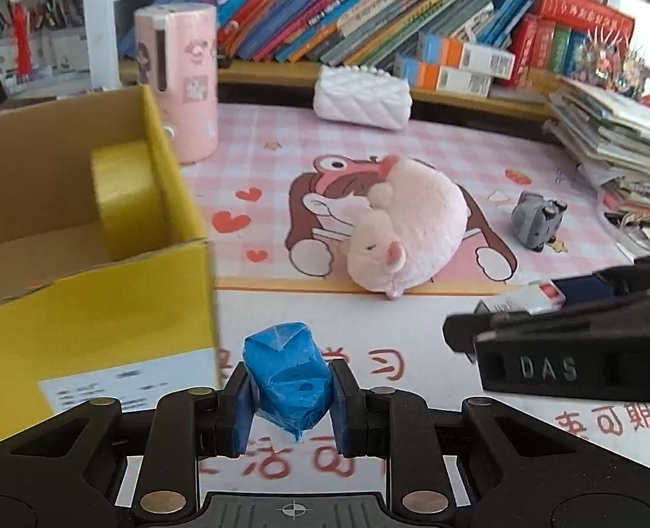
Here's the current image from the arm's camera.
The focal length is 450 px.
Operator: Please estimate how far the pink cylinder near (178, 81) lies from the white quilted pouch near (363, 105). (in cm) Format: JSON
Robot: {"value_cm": 23.9}
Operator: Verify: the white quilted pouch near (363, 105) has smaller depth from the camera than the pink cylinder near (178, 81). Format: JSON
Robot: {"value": false}
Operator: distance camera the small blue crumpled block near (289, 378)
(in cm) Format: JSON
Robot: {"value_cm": 11.4}
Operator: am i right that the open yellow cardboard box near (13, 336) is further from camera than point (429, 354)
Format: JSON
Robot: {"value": false}
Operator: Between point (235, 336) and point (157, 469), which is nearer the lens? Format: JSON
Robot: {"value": "point (157, 469)"}
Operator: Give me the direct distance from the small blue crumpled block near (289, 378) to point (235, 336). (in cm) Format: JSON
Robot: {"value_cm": 17.5}
